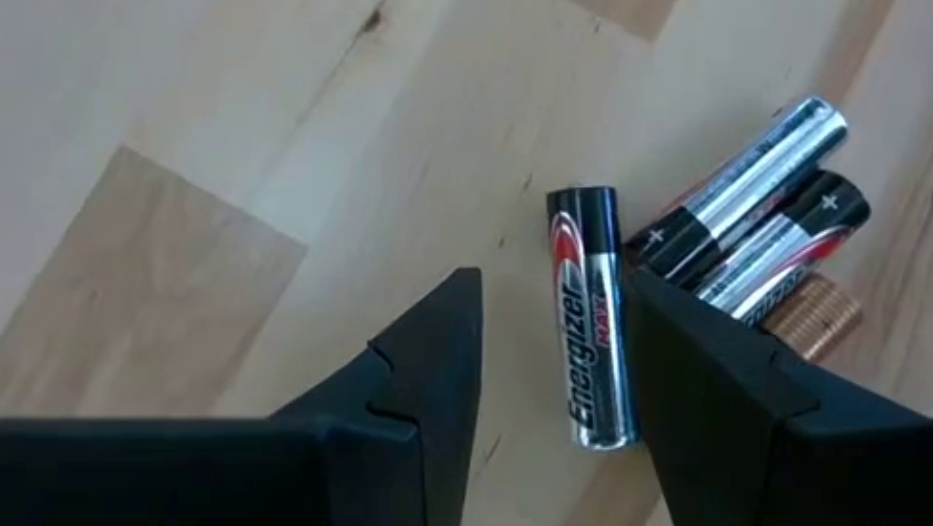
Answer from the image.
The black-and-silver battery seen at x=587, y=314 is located 1 centimetre from the end effector's fingertips.
